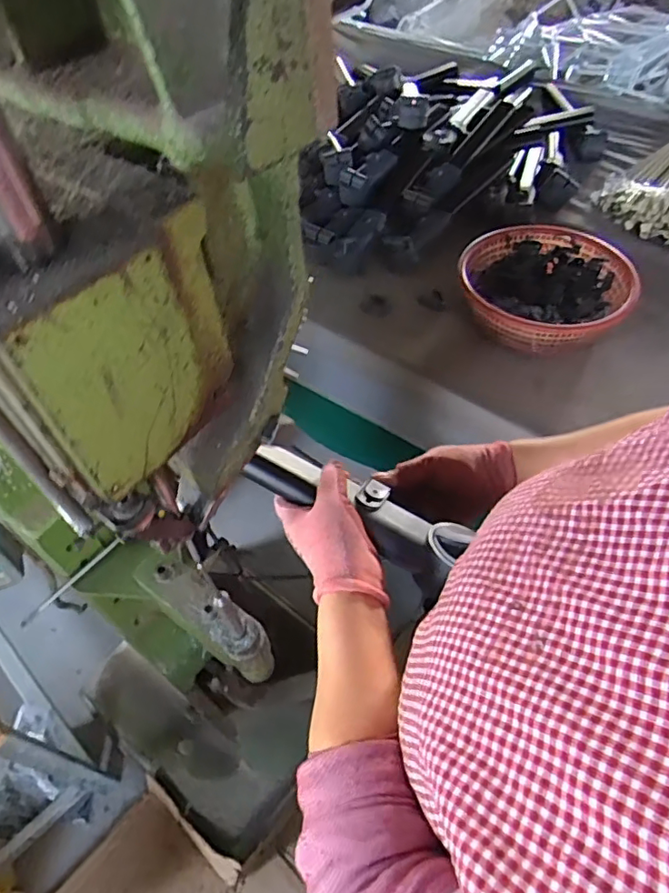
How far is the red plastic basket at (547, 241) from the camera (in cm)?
105.6
